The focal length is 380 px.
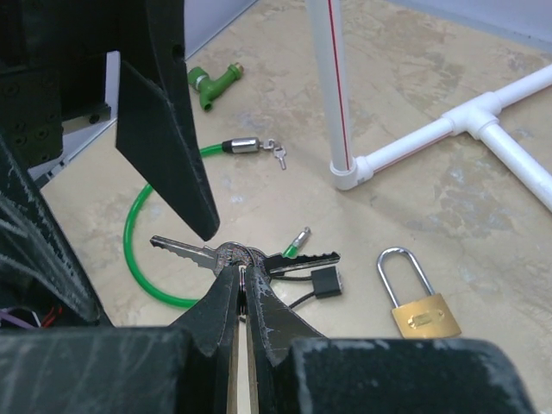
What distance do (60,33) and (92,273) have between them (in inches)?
19.30

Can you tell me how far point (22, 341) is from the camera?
3.1 cm

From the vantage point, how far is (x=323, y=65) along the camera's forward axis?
13.07 inches

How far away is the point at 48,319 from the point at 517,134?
2.257 feet

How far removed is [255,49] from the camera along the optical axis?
708 millimetres

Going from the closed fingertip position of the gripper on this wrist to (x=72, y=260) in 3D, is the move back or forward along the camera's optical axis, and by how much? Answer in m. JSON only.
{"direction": "back", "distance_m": 0.027}

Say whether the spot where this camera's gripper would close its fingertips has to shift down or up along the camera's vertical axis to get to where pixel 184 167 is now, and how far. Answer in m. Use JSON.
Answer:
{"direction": "up", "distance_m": 0.045}

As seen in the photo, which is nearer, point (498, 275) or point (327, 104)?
point (327, 104)

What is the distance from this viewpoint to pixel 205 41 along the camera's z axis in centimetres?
80.9

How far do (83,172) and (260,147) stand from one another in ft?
1.107

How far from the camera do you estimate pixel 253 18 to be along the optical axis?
0.756 m

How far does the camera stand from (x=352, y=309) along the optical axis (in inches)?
17.47

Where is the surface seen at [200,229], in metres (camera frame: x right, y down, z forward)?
(-0.035, 0.010, 0.169)

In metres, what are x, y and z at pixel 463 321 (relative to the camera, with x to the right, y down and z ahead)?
(0.201, 0.123, 0.414)

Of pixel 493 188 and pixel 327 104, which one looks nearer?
pixel 327 104

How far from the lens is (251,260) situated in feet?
0.479

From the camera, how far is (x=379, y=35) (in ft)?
2.135

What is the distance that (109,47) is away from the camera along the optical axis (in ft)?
0.505

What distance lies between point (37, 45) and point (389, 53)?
23.42 inches

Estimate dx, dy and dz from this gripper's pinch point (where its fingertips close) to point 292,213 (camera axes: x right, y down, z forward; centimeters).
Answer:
(3.5, -1.9, 37.6)

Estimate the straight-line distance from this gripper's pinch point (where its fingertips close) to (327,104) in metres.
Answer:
0.275

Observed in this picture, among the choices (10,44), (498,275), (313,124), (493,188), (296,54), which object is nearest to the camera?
(10,44)

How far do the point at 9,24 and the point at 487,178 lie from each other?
509 millimetres

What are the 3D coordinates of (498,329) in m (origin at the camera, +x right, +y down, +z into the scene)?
(0.232, 0.128, 0.403)

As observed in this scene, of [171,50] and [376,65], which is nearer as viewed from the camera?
[171,50]

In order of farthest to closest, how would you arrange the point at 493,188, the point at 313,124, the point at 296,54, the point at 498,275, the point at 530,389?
the point at 296,54 > the point at 313,124 > the point at 493,188 > the point at 498,275 > the point at 530,389

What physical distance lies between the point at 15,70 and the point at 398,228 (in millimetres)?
435
